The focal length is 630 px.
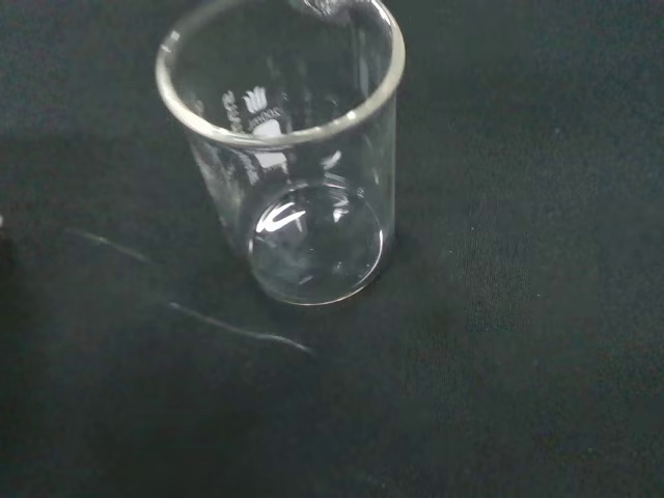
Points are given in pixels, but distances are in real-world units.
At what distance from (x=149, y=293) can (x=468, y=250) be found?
0.13 metres

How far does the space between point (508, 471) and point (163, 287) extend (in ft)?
0.48

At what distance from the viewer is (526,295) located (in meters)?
0.24

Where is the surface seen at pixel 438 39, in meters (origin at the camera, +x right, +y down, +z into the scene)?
(0.052, -0.105, 0.319)

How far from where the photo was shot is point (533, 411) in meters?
0.21

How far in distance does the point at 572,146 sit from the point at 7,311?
244mm

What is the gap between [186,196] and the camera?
279 mm

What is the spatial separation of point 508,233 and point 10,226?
8.34 inches

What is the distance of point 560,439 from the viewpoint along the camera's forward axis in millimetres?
210

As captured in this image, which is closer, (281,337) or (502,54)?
(281,337)

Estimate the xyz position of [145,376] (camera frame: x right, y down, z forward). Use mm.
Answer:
(-70, 47, 235)

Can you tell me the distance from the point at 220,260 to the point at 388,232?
2.75 inches

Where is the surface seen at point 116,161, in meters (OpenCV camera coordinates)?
(-0.100, -0.041, 0.294)

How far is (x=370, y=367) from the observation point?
0.23 m

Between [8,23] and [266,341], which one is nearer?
[266,341]

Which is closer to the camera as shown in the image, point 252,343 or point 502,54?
point 252,343

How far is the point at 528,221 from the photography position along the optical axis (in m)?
0.26

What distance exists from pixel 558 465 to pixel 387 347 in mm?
68

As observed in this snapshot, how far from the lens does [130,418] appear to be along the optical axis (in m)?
0.23

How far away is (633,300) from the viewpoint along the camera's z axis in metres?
0.23

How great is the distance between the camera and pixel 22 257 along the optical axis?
0.27 meters
